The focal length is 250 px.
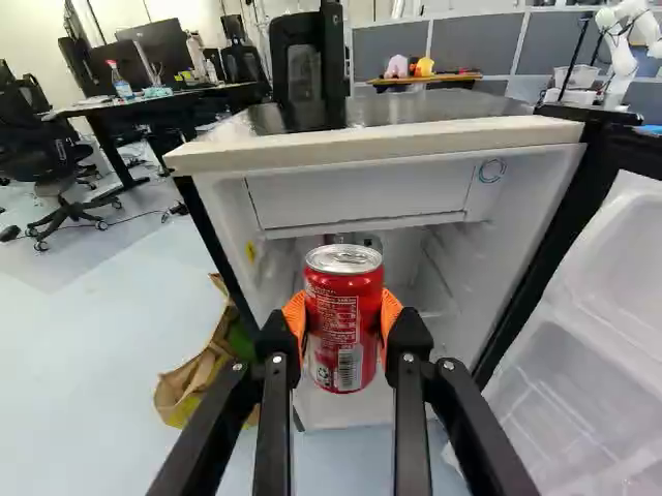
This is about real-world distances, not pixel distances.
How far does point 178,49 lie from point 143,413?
2372mm

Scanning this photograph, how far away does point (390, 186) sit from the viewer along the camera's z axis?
0.364 m

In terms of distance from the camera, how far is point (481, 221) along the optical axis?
0.443m

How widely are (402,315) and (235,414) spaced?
10.5 centimetres

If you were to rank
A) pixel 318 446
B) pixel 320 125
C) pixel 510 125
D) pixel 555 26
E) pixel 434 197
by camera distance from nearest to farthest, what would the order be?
1. pixel 510 125
2. pixel 320 125
3. pixel 434 197
4. pixel 318 446
5. pixel 555 26

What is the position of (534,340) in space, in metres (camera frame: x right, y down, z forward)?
(0.245, 0.103, 0.311)

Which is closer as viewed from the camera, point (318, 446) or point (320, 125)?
point (320, 125)

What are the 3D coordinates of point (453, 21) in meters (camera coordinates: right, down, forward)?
(1.066, -2.258, 2.283)

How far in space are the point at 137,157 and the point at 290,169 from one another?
4.403m

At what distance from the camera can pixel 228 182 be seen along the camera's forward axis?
296mm

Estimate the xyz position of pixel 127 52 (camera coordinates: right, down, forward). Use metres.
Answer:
(-1.479, -1.438, 1.643)

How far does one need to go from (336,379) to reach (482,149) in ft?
0.864

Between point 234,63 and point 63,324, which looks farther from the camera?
point 234,63

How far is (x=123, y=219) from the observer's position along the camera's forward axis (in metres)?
2.011

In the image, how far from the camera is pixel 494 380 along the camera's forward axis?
1.269 feet

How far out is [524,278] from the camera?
37.2 centimetres

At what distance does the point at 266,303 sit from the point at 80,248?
2131 mm

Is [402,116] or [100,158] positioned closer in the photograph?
[402,116]

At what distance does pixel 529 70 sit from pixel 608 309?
10.763ft

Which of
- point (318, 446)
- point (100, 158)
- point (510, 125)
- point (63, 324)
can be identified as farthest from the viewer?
point (100, 158)

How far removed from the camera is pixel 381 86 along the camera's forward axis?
263.9 cm

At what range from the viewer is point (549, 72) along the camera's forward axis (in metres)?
2.341

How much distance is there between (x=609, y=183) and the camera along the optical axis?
239mm
